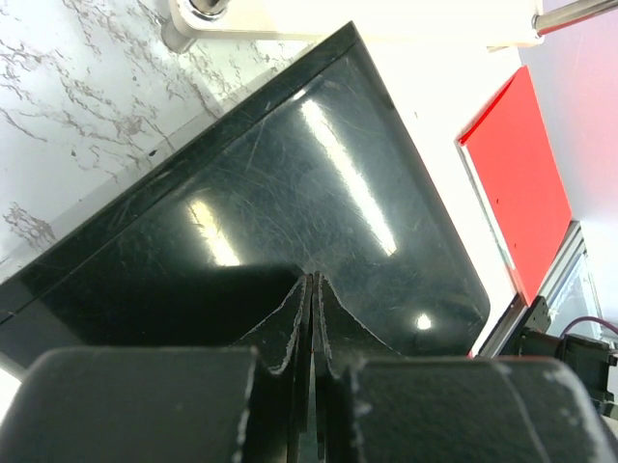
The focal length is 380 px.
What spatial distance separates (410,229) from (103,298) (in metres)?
0.138

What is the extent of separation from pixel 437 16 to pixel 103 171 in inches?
13.51

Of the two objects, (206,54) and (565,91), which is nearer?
(206,54)

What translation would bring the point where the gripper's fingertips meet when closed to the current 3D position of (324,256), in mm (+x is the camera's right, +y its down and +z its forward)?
(6, -9, 12)

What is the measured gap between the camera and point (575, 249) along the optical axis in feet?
2.486

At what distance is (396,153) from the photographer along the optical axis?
0.597ft

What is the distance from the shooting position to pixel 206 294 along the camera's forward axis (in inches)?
5.18

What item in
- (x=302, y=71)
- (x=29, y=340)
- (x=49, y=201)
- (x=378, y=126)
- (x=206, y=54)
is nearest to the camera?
(x=29, y=340)

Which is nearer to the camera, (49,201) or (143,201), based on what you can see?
(143,201)

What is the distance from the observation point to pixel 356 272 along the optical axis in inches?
6.77

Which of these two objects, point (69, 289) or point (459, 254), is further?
point (459, 254)

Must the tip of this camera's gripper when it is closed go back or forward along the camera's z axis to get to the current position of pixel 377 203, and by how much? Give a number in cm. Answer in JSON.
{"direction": "forward", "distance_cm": 2.7}

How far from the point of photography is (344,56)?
160 millimetres

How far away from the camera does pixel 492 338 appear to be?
61.6 centimetres

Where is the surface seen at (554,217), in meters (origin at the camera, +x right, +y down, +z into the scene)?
(0.436, -0.029, 0.680)

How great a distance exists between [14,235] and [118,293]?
0.603ft

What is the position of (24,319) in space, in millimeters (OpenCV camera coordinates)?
(-79, 24, 103)

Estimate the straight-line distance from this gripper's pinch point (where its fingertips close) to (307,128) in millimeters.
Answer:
60

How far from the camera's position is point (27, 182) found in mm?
244

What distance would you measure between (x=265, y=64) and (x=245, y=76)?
0.024 m

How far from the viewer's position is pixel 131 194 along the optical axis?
0.115 meters

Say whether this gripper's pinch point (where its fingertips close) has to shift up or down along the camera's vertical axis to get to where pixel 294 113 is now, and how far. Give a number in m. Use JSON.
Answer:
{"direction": "up", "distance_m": 0.065}

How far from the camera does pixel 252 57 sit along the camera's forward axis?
1.095 ft

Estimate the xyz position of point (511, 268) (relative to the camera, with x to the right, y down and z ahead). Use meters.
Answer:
(0.314, 0.056, 0.600)

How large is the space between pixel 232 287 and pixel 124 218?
0.044 m

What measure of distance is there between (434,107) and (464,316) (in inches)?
13.31

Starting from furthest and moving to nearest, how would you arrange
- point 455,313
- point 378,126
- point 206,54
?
point 206,54, point 455,313, point 378,126
